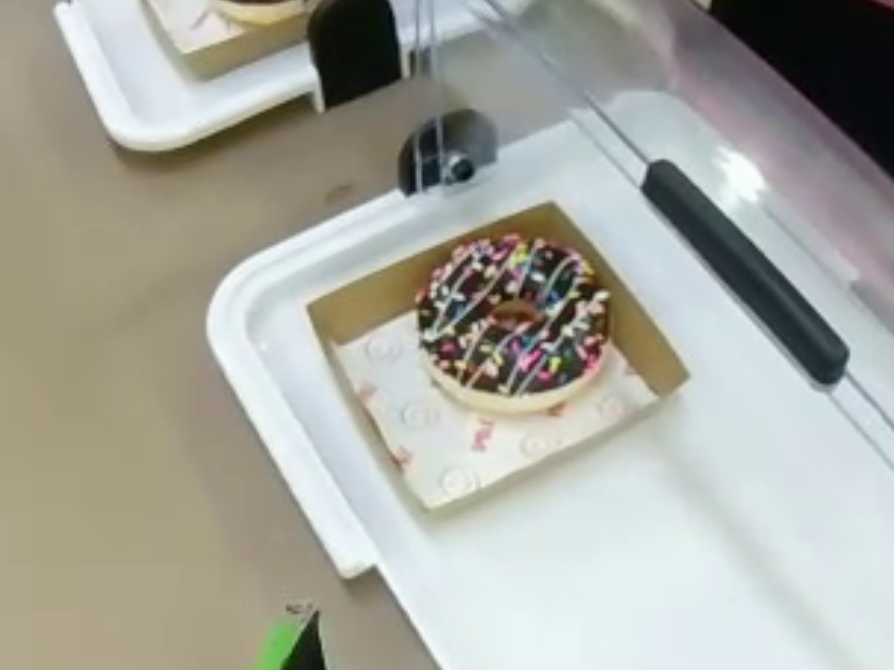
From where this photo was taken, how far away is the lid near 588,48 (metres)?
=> 0.395
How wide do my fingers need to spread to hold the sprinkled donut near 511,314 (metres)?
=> 0.091
